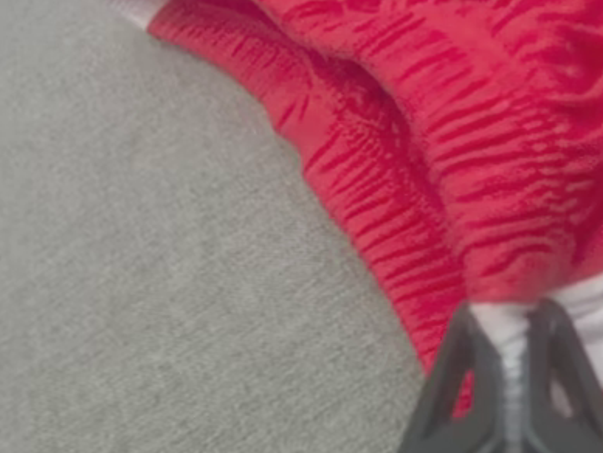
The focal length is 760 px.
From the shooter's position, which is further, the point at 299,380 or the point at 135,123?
the point at 135,123

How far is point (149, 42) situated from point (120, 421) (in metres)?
0.119

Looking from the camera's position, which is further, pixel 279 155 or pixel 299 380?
pixel 279 155

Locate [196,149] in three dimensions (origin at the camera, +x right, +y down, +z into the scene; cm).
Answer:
(-2.4, -1.8, 19.5)

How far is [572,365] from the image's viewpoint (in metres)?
0.084

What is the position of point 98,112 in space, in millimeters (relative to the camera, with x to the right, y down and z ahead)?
(-53, -31, 229)

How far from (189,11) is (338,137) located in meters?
0.073

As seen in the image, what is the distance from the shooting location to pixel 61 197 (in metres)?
0.214

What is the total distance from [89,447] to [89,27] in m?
0.154

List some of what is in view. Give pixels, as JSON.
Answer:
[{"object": "waistband", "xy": [467, 137]}]

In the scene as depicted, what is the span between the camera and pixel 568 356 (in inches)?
3.38

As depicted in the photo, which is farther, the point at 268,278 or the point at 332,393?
the point at 268,278

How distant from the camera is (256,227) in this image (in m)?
0.170

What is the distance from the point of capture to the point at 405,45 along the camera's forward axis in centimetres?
12.3

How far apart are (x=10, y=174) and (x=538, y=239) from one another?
0.174 m

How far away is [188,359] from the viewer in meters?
0.160

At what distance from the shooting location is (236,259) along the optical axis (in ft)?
0.550

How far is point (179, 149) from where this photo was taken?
199 mm
